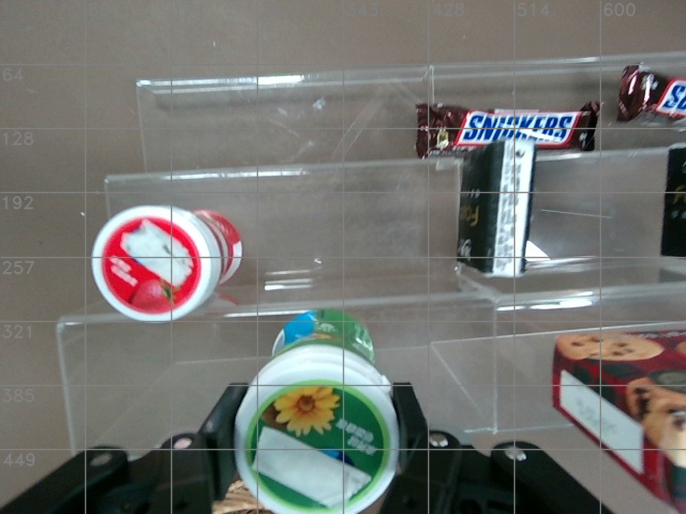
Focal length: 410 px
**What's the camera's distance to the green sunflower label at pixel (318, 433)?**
~0.13 m

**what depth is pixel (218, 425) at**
~0.12 m

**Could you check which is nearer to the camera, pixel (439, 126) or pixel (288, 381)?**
pixel (288, 381)

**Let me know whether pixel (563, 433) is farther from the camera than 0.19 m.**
yep

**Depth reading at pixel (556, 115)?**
~0.31 m

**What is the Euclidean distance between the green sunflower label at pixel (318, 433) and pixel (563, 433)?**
~0.36 m

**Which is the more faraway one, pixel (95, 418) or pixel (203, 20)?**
pixel (203, 20)

